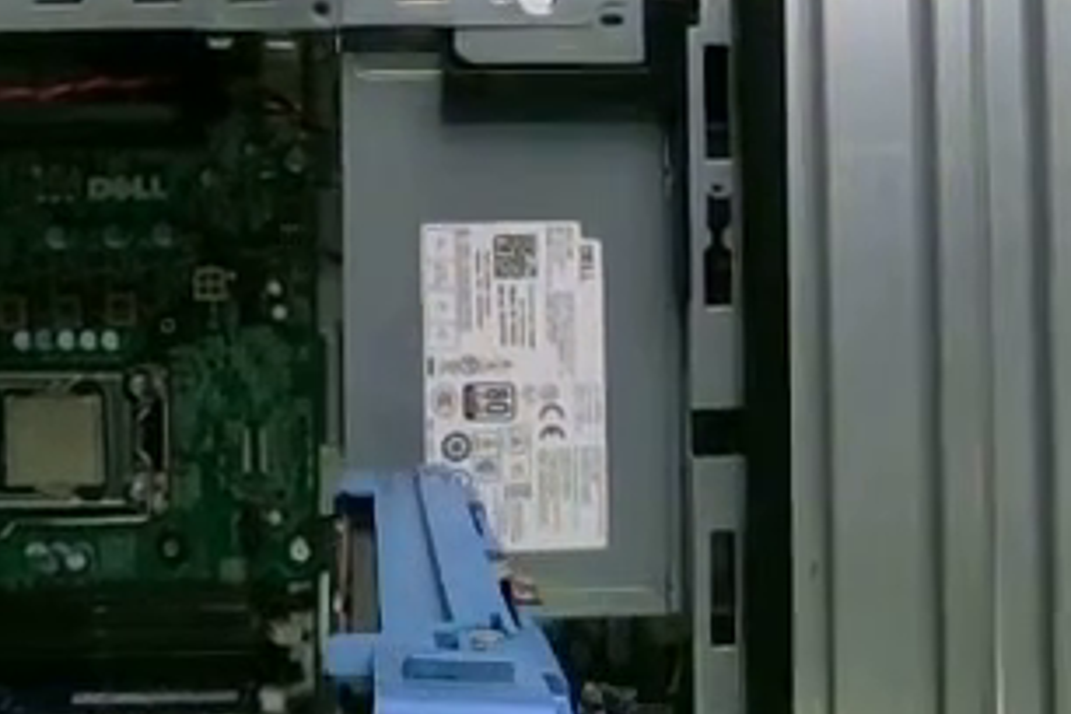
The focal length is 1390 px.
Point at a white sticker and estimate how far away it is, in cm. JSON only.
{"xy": [516, 379], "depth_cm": 32.7}
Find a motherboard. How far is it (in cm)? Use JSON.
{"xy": [40, 397], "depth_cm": 46.0}
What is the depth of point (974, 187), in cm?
48.7
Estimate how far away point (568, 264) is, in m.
0.327
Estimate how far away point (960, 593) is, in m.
0.487
